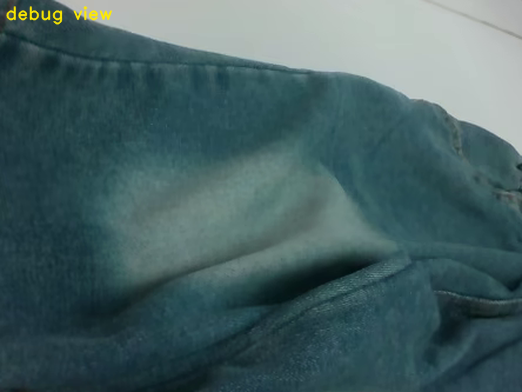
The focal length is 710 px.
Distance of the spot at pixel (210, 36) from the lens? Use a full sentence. The spot at pixel (210, 36) is at a depth of 38.9 centimetres.
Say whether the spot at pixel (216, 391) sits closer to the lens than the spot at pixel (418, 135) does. yes
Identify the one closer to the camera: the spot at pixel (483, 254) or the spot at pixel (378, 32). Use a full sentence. Weighing the spot at pixel (483, 254) against the spot at pixel (378, 32) for camera distance, the nearer is the spot at pixel (483, 254).
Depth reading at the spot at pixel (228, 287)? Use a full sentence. From the viewpoint of this photo, the spot at pixel (228, 287) is 27.3 centimetres away.
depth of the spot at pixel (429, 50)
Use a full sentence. The camera sees the spot at pixel (429, 50) at a depth of 60.9 centimetres.
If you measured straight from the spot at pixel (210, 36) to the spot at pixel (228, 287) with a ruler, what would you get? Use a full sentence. As the crow flies, the spot at pixel (210, 36) to the spot at pixel (228, 287) is 16.9 centimetres.
